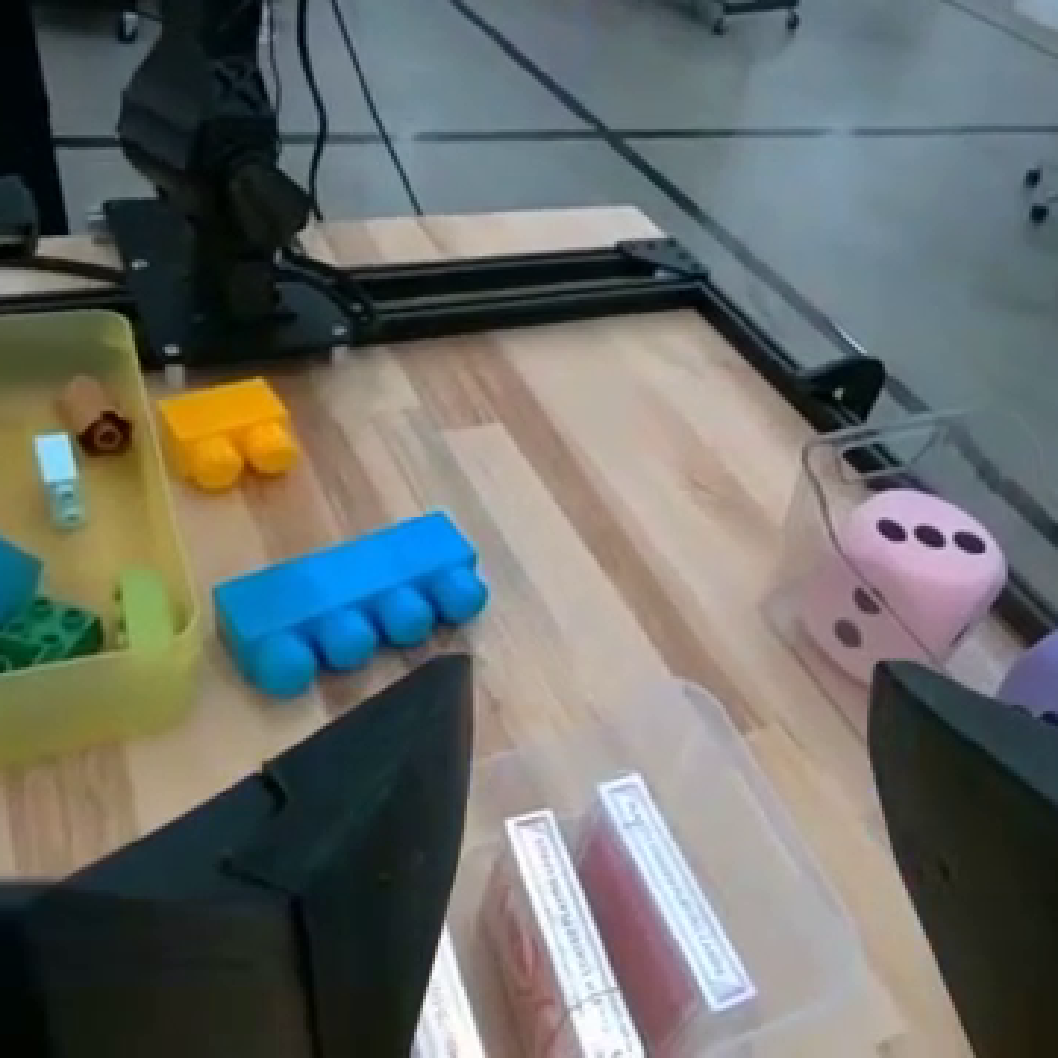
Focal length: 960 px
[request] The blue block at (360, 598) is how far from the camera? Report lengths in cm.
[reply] About 46.5cm.
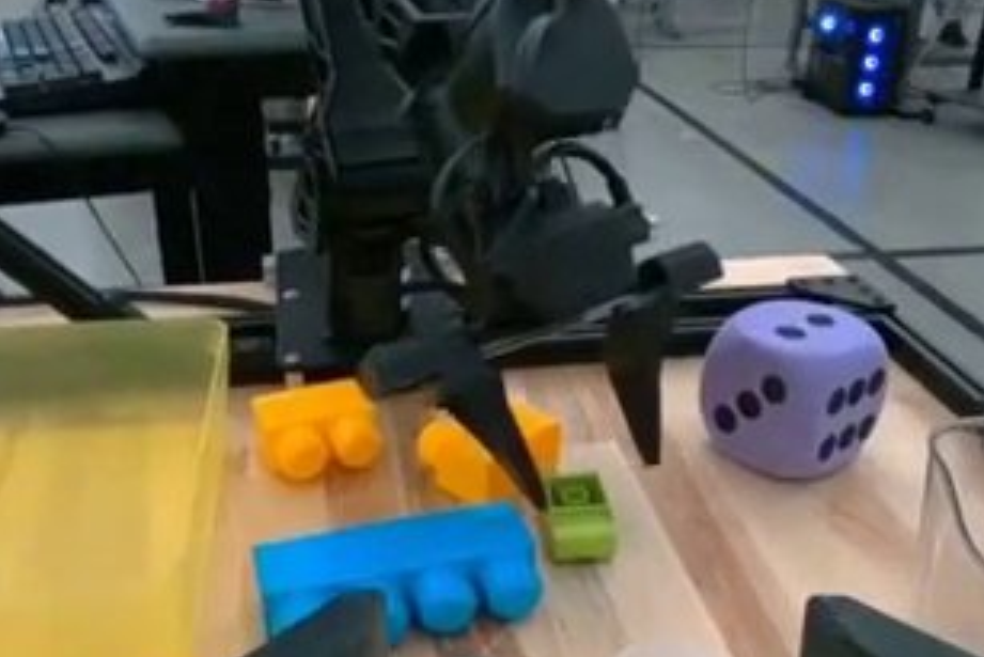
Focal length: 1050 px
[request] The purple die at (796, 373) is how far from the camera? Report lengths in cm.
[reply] About 56.8cm.
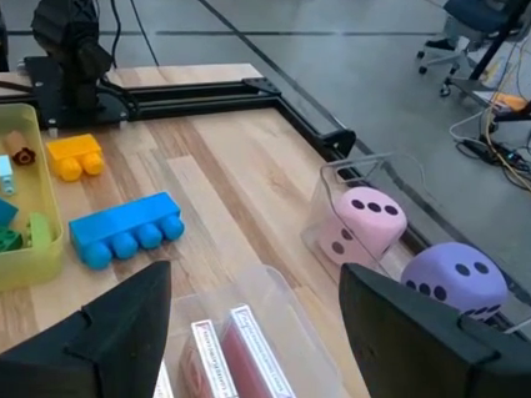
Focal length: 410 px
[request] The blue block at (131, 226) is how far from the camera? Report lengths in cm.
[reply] About 46.8cm.
